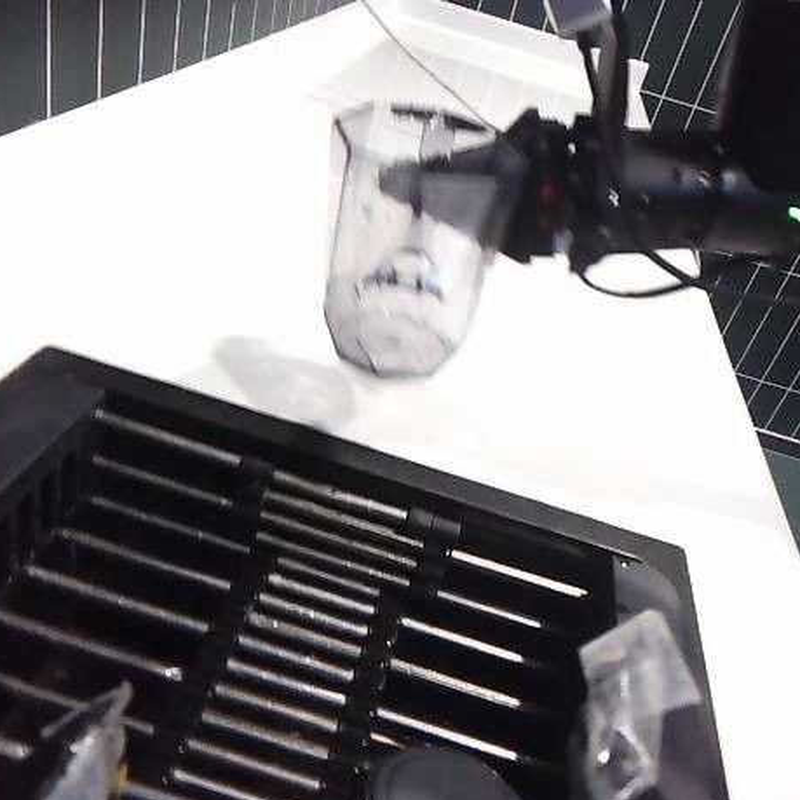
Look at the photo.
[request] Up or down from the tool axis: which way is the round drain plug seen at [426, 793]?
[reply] The gripper should go down.
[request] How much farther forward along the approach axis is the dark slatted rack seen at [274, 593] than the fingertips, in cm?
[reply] About 28.0 cm, forward only.
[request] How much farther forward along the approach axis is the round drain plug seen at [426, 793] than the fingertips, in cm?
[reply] About 16.7 cm, forward only.
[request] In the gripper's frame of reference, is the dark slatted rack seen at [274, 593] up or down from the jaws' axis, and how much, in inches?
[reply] It's 8.8 in down in the gripper's frame.
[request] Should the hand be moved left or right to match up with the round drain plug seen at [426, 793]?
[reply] From what I can see, right.
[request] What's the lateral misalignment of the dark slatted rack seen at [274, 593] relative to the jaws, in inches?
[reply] My estimate is 2.8 in to the left.
